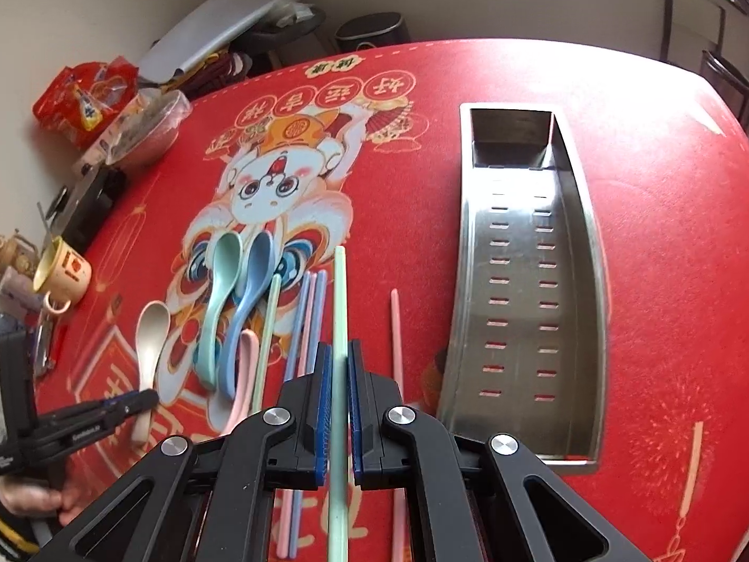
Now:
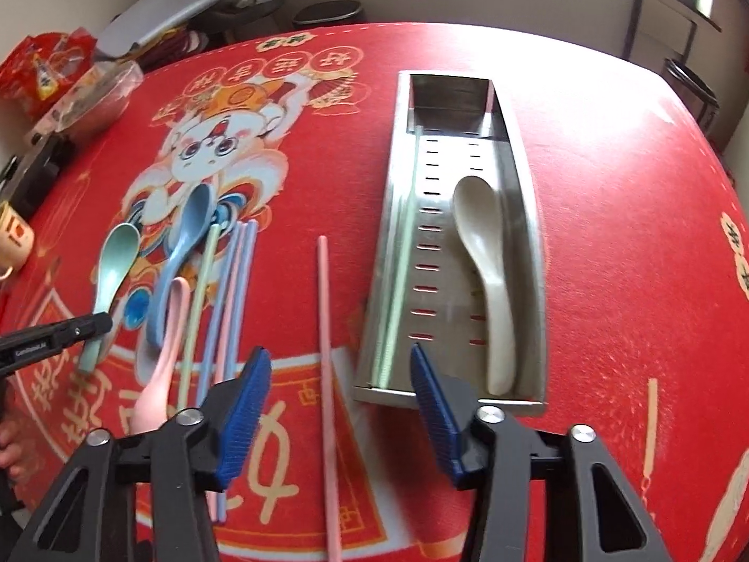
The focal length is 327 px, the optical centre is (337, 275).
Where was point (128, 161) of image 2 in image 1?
[185, 197]
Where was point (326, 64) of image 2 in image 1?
[380, 91]
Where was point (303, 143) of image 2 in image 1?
[366, 184]
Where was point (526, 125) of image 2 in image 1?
[587, 157]
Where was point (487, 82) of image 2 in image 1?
[549, 114]
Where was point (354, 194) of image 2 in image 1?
[423, 243]
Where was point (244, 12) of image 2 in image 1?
[285, 31]
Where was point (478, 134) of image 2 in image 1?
[540, 169]
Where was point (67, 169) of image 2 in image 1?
[121, 201]
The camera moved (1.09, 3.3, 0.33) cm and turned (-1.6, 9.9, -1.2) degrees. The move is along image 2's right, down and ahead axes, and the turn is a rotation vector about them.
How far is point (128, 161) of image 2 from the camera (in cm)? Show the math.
In image 1: (185, 197)
Lens distortion: too large to triangulate
Depth by eye ≈ 36.7 cm
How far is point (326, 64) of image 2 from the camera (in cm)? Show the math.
In image 1: (380, 91)
Lens distortion: too large to triangulate
Depth by eye ≈ 36.8 cm
